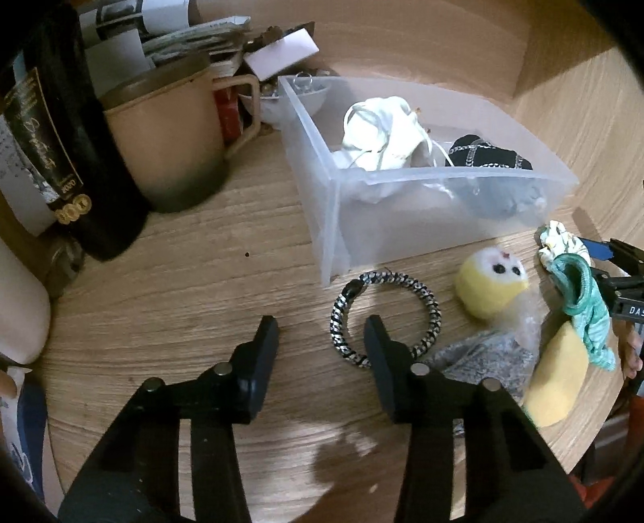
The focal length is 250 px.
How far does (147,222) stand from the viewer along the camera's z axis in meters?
0.169

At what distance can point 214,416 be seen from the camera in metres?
0.057

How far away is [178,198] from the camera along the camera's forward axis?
0.164 m

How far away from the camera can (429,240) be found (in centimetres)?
14.2

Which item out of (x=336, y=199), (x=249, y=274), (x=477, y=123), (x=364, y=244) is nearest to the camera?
(x=336, y=199)

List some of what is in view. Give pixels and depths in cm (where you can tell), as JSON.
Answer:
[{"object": "clear bin", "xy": [422, 209]}, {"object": "white pouch", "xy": [382, 138], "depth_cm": 13.4}, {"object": "braided ring", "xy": [385, 318]}, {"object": "black chained bag", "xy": [489, 157], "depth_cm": 16.1}, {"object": "grey crinkled bag", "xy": [483, 354]}]

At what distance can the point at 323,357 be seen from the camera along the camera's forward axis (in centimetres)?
11.8

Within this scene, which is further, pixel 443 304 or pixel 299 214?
pixel 299 214

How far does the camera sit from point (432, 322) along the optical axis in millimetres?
126

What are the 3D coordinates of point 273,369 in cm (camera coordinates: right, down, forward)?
(-2.4, 5.4, 11.3)

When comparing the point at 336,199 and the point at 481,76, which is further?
the point at 481,76

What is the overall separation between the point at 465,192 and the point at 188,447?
0.625 feet

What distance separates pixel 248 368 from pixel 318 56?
1.126 feet

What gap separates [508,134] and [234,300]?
0.318 metres

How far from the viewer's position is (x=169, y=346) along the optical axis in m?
0.114

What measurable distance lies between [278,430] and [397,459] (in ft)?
0.196

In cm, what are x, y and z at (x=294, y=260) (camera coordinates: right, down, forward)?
(-1.6, 0.0, 15.1)

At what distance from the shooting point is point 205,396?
0.064 meters
